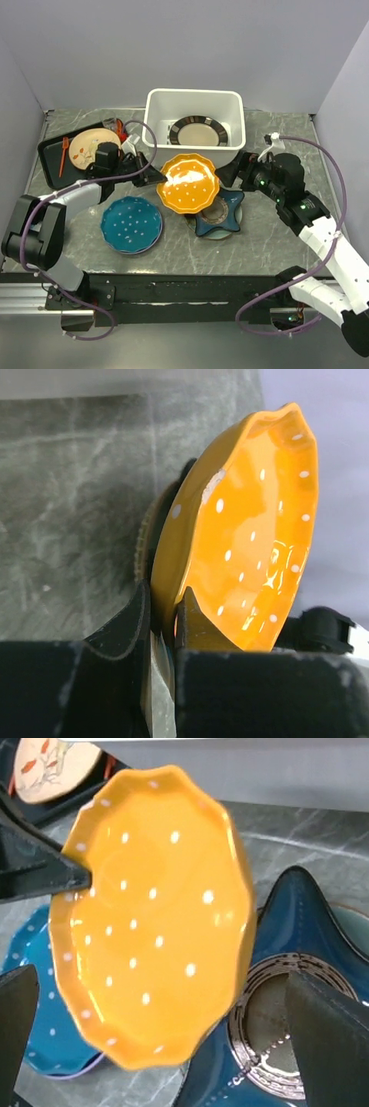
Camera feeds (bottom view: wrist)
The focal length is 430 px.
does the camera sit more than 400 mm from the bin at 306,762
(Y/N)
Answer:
N
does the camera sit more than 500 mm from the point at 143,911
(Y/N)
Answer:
N
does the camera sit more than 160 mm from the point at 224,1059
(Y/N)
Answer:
Y
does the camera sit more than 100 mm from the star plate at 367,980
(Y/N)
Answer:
Y
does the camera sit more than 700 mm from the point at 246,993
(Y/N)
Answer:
N
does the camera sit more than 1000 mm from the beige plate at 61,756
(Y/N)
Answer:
N
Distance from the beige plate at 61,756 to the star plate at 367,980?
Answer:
Approximately 536 mm
